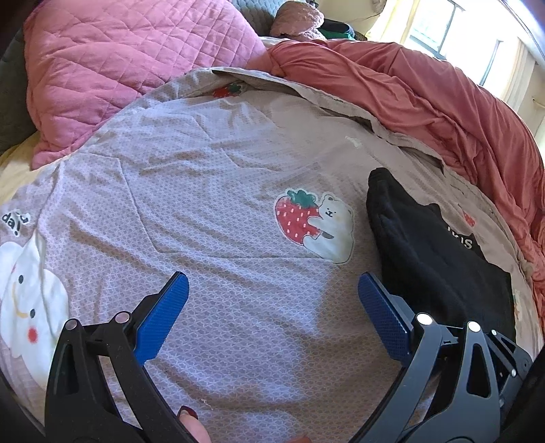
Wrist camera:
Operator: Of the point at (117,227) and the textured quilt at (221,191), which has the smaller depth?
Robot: The point at (117,227).
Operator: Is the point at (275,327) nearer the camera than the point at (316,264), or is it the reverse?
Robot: The point at (275,327).
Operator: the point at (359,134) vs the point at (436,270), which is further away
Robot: The point at (359,134).
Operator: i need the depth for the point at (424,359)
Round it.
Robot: 4 cm.
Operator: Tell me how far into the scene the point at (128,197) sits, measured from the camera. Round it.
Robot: 16 cm.
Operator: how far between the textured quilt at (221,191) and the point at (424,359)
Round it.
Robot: 20 cm.
